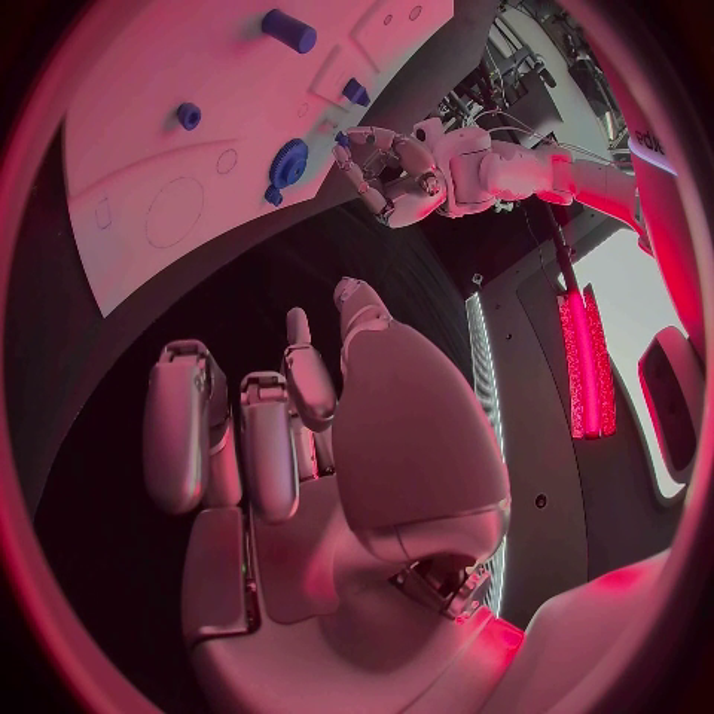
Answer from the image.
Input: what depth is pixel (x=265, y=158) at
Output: Depth: 6.5 inches.
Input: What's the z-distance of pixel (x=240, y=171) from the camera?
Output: The camera is 6.0 inches from pixel (x=240, y=171).
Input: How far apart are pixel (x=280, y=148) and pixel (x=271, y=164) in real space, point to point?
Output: Somewhere around 0.7 inches.
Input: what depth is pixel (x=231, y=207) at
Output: Approximately 7.0 inches.
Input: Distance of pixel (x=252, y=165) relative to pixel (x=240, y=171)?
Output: Straight line: 0.6 inches.
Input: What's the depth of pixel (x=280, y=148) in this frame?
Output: 6.7 inches.
